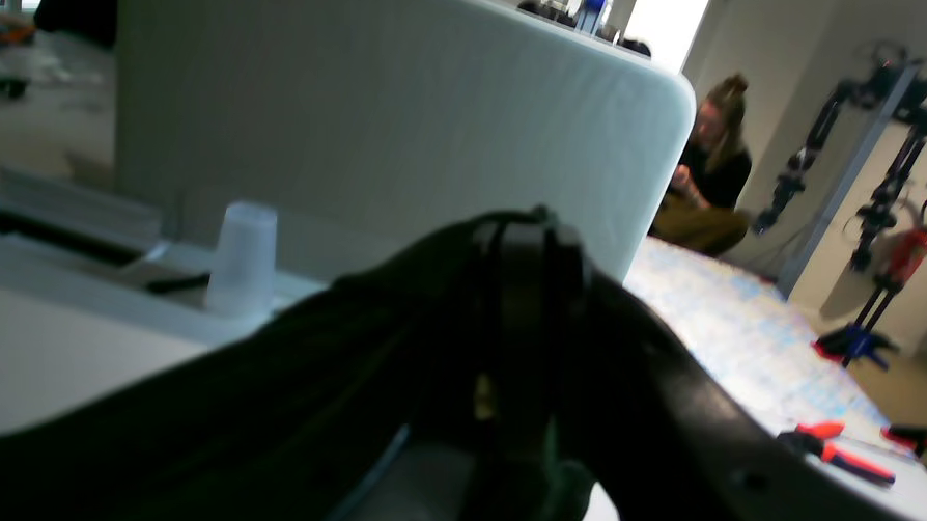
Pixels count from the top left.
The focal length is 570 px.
the white cup at (236, 298) length estimate	14.4 cm
depth at the white cup at (236, 298)	71.5 cm
